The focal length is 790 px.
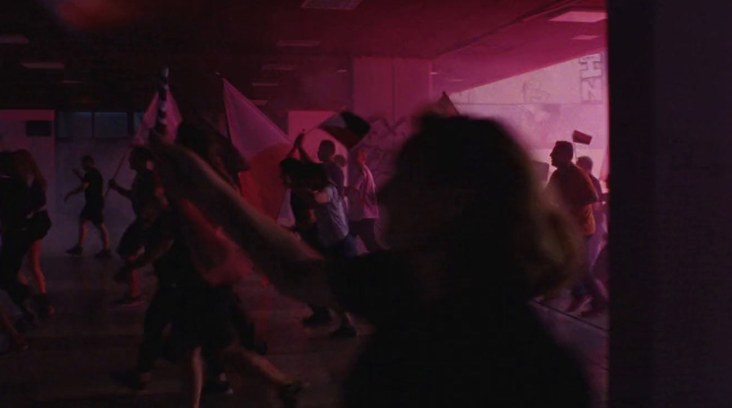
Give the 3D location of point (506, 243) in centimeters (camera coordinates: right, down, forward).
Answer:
(28, 8, 155)

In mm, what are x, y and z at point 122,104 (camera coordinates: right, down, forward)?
(-8287, -3399, 27371)

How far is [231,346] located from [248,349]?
100 centimetres

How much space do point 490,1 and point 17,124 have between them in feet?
72.6

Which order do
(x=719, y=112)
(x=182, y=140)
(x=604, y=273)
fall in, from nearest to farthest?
(x=182, y=140), (x=719, y=112), (x=604, y=273)

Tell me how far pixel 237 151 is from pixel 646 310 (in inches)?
176

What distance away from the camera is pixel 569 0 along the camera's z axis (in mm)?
11166

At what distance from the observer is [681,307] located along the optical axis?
16.4ft

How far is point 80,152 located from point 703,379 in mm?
27098

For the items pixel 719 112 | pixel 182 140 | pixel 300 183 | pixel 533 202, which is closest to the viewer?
pixel 533 202

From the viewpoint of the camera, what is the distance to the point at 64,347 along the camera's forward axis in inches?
320

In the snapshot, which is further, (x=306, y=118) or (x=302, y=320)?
(x=306, y=118)

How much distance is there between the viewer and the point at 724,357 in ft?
16.6

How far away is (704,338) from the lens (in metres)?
5.03

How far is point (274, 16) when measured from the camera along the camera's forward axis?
40.2 ft

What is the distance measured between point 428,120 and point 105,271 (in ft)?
44.5

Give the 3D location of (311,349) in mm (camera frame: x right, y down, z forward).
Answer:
(-545, 1461, 8030)

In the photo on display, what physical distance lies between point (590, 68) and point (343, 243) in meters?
39.0

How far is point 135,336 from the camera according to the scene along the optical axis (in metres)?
8.66

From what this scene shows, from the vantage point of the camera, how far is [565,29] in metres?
13.9

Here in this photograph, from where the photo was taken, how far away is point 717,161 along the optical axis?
5028 mm

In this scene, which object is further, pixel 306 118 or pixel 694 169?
pixel 306 118

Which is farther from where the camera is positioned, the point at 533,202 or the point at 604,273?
the point at 604,273
